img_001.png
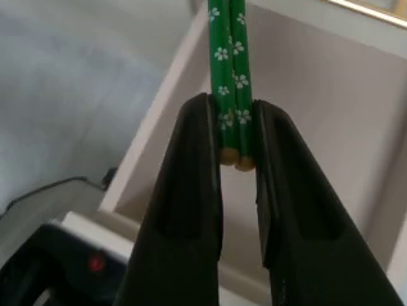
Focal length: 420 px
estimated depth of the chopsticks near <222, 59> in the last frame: 5in.
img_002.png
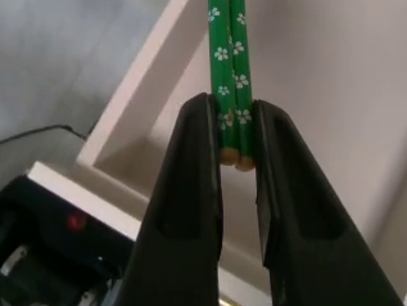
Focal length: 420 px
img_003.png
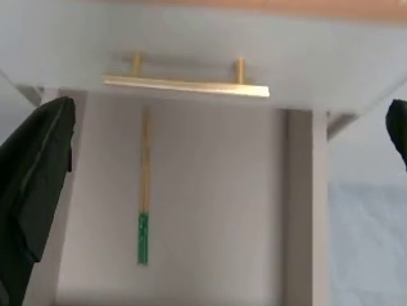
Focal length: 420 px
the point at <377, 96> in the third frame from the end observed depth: 27in.
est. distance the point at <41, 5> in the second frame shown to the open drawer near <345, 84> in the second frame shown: 32in.
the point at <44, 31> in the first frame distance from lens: 46in.
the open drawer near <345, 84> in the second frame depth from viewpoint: 22in.
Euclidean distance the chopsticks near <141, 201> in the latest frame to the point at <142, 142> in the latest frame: 4in.
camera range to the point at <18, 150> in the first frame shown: 45in.
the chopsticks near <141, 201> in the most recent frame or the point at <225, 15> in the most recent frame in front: The point at <225, 15> in the most recent frame.
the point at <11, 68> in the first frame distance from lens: 46in.
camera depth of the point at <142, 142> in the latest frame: 26in.
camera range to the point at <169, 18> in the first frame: 27in.
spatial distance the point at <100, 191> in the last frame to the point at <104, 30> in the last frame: 13in.
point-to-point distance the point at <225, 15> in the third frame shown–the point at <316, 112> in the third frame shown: 11in.
